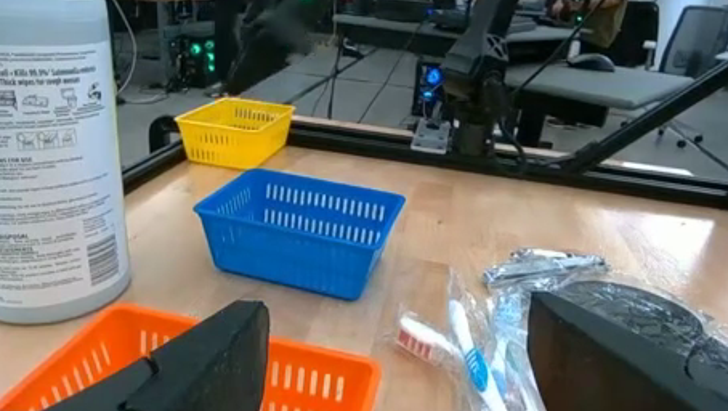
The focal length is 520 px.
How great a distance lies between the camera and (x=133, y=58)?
330.9cm

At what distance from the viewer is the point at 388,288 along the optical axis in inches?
17.28

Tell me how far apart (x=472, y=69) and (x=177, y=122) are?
38.2 cm

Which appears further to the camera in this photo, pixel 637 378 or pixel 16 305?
pixel 16 305

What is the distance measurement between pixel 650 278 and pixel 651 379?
0.492 m

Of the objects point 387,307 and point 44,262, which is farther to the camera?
point 387,307

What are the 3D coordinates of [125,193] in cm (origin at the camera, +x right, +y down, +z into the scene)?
(-25.9, -1.3, 55.5)

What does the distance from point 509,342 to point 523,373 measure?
1.10 inches

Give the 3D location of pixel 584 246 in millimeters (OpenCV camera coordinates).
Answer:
(231, 43, 550)

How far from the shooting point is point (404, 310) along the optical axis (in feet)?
1.345

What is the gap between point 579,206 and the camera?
2.166 ft

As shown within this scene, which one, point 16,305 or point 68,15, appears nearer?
point 68,15

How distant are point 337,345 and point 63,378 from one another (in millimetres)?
174

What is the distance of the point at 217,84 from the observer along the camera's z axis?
3.503m

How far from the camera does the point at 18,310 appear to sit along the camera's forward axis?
33.7 cm

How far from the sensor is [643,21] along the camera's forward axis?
11.066 feet

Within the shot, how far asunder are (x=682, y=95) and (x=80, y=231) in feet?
2.322

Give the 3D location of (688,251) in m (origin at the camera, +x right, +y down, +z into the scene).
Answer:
(0.347, 0.049, 0.562)

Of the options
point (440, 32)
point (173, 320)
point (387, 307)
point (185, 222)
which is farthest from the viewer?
point (440, 32)

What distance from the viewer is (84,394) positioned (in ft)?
0.204

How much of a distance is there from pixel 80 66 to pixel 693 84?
70.4 cm

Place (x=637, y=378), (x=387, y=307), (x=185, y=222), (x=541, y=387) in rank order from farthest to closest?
(x=185, y=222) > (x=387, y=307) > (x=541, y=387) > (x=637, y=378)

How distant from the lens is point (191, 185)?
60.0 centimetres
